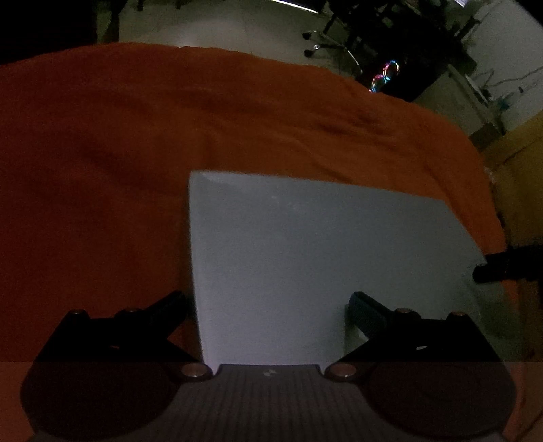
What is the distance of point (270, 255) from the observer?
0.144 meters

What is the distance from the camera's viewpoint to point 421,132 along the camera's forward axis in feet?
1.874

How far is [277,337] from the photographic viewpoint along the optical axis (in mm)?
120

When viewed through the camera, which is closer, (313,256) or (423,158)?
(313,256)

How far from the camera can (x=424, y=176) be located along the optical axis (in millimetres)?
505

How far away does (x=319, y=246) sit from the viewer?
0.158 meters

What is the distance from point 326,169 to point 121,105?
33.2 centimetres

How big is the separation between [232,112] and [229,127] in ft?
0.127

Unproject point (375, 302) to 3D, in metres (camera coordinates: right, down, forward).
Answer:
(0.051, 0.034, 0.114)

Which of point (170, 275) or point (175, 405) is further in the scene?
point (170, 275)

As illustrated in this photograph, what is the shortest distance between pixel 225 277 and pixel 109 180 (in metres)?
0.239

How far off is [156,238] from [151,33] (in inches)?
68.55

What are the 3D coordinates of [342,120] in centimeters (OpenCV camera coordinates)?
(13.8, -21.6, 44.1)

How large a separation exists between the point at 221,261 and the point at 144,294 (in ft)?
0.505

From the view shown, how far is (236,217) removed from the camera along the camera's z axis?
0.492 ft

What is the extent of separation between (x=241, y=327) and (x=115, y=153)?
29.2 cm

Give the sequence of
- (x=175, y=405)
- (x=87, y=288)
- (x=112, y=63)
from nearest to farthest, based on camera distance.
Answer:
(x=175, y=405), (x=87, y=288), (x=112, y=63)

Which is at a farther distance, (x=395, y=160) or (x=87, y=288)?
(x=395, y=160)

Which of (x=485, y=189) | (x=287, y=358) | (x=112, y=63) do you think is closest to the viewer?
(x=287, y=358)

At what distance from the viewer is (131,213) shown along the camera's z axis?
0.857 ft

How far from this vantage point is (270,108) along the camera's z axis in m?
0.391

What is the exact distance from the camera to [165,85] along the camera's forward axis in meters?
0.347

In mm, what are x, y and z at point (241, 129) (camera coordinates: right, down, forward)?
(-44, -154, 352)
